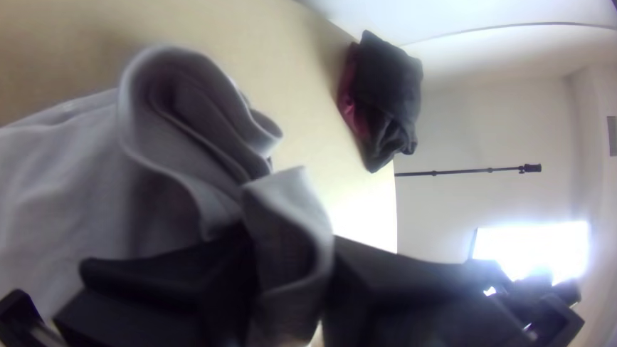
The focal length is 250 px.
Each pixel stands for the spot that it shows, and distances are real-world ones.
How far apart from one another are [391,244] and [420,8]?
0.684 m

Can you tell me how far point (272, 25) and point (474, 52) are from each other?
1032 mm

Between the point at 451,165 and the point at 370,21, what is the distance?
4.002 feet

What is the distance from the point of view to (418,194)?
158.2 centimetres

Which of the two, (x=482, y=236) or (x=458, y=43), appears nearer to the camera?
(x=458, y=43)

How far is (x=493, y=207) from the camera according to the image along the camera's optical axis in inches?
50.21

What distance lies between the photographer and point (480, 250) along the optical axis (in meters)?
0.917

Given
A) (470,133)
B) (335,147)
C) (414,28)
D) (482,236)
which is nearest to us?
(335,147)

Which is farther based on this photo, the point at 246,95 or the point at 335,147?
the point at 335,147

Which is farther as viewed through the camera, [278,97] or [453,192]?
[453,192]

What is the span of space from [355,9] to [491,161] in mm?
1384

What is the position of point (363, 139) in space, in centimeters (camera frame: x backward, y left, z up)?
(-47.3, -10.8, 6.7)

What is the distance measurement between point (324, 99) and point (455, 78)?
1.314 metres

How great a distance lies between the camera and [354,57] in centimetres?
44.4

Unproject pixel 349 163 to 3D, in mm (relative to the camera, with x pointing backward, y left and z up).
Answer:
(-447, -75, 18)

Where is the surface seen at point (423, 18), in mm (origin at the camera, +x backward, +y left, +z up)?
(-607, -379, 487)

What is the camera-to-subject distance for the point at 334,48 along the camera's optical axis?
0.437m

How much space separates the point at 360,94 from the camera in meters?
0.417

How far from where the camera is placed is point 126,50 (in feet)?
0.513

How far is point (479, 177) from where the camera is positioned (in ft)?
4.360

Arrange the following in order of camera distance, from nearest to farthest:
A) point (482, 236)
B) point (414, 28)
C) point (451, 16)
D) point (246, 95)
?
point (246, 95) < point (451, 16) < point (414, 28) < point (482, 236)

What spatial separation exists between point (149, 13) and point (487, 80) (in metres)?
1.810

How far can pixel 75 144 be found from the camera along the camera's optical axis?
11.1 centimetres
